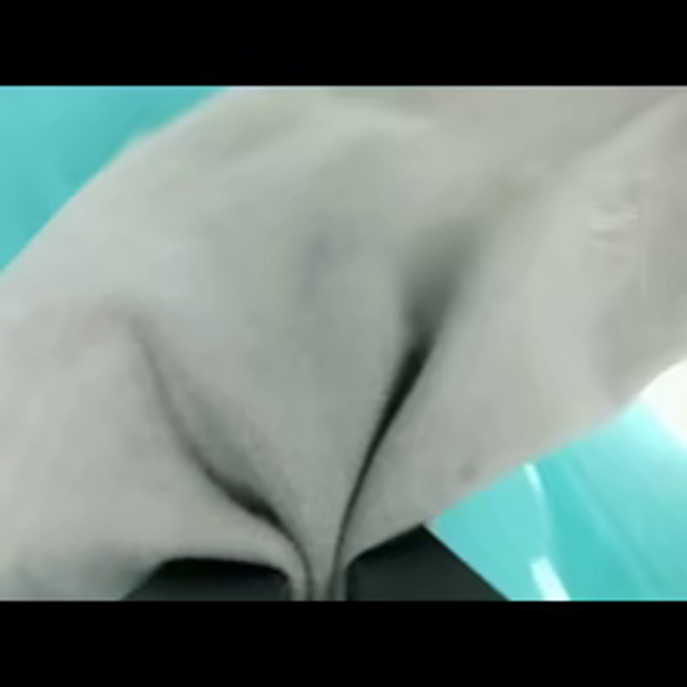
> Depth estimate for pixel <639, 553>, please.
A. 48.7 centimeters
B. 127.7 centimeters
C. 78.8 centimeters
A.
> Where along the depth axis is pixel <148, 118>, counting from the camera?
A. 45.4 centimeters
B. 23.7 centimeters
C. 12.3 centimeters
A.
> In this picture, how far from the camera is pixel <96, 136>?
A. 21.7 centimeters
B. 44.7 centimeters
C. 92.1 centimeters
B.
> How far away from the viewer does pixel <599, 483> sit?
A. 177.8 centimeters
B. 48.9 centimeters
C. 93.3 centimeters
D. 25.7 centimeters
B.
